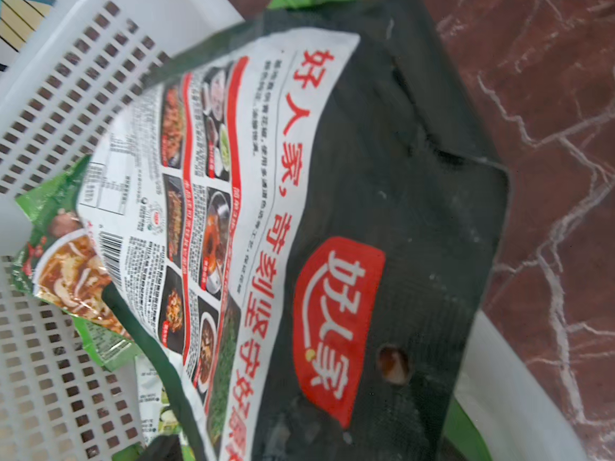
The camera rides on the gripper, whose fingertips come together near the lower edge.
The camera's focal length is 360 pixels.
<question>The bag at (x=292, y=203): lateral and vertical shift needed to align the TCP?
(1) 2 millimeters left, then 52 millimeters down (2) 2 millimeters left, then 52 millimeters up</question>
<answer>(2)</answer>
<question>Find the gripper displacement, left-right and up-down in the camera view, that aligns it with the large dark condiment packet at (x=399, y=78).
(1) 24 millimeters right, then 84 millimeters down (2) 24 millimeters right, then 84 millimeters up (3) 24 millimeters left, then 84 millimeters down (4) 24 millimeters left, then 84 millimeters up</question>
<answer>(2)</answer>
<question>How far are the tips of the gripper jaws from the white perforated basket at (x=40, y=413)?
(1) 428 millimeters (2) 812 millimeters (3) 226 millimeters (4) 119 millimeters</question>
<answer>(3)</answer>
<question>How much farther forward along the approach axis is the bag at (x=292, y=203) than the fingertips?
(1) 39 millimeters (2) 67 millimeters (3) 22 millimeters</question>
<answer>(1)</answer>
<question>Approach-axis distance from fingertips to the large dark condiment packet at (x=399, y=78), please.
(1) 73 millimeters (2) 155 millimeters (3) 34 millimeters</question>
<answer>(3)</answer>
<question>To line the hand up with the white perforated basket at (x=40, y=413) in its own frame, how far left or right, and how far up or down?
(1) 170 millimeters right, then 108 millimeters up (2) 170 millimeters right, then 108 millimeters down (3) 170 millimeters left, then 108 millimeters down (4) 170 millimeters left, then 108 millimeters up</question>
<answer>(3)</answer>
